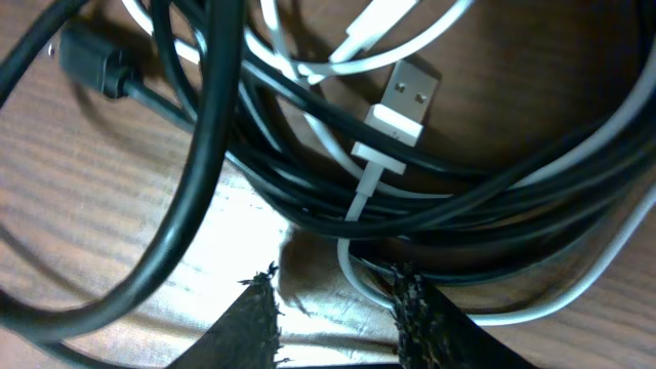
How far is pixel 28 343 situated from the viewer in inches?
4.84

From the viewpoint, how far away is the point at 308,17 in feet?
0.29

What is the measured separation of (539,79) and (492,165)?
0.03 metres

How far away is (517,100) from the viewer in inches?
3.42

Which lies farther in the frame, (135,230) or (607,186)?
(135,230)

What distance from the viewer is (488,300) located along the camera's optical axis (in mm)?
98

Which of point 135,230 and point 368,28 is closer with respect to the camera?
point 368,28

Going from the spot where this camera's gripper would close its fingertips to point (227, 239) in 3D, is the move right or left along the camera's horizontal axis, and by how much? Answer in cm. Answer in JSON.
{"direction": "left", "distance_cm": 3.1}

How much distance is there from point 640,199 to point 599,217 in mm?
11

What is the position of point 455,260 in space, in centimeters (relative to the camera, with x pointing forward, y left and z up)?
(9.7, -3.8, -2.3)

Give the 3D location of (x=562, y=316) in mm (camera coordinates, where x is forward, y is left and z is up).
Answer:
(96, -69, -39)

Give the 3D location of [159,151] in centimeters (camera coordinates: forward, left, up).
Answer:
(10.2, 5.1, 1.0)

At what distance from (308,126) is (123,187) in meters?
0.06

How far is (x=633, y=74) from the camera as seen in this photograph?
8.3 centimetres

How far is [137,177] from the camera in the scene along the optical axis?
10.5 cm

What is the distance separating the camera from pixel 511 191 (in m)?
0.09

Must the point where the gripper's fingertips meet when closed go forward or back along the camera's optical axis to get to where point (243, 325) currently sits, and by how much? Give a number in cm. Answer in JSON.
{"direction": "back", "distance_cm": 2.3}

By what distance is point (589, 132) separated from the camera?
84mm

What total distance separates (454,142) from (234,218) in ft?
0.22

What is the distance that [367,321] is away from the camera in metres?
0.10

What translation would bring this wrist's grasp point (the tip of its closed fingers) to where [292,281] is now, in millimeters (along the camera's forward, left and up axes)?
(10, 10, 4)

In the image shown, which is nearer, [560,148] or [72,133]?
[560,148]

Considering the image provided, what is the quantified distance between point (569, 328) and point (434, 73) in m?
0.08

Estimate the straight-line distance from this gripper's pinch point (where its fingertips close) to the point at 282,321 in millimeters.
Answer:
21

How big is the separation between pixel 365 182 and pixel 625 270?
7.6 cm
